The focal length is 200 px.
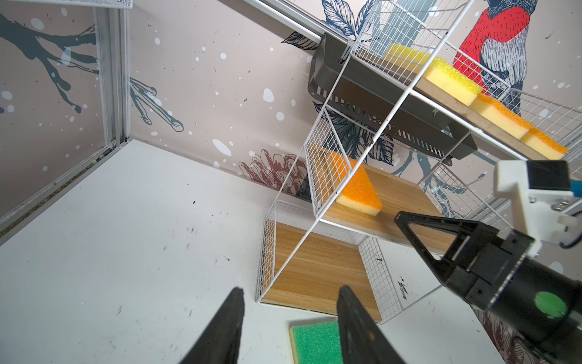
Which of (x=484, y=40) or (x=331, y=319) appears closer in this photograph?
(x=331, y=319)

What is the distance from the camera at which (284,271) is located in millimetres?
452

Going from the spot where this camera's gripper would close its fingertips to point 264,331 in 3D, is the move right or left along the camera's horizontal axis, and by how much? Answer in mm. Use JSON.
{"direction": "left", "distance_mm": 44}

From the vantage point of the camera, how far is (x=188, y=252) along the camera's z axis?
40.7 cm

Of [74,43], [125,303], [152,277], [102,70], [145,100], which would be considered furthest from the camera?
[145,100]

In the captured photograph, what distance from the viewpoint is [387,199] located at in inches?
14.64

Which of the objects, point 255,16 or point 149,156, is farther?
point 149,156

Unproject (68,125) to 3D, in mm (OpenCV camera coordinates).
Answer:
(-468, -102, 432)

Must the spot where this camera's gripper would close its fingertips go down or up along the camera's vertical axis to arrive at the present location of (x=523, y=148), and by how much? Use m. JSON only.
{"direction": "up", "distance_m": 0.079}

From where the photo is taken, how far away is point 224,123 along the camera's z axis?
582 millimetres

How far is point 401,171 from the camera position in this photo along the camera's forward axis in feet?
2.274

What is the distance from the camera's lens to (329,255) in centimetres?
54.3

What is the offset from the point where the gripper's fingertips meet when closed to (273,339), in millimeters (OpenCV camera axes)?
(-28, 218, 269)

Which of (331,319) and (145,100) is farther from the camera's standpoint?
(145,100)

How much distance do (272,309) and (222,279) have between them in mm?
111

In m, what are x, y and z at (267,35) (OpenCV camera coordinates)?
(-0.052, -0.308, 0.474)

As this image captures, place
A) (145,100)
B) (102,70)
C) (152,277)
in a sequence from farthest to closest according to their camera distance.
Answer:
1. (145,100)
2. (102,70)
3. (152,277)

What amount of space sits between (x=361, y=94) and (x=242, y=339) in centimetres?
45.5

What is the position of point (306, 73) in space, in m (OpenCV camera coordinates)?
(0.041, -0.248, 0.522)

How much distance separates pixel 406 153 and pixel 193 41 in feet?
2.180

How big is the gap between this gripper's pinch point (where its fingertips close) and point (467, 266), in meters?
0.188

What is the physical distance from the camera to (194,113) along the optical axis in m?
0.565

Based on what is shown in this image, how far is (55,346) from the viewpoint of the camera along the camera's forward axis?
25.6 cm

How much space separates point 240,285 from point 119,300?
7.43 inches

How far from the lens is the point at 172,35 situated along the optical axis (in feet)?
1.530

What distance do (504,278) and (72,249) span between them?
54.8 cm

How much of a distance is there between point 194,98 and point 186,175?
19.2 centimetres
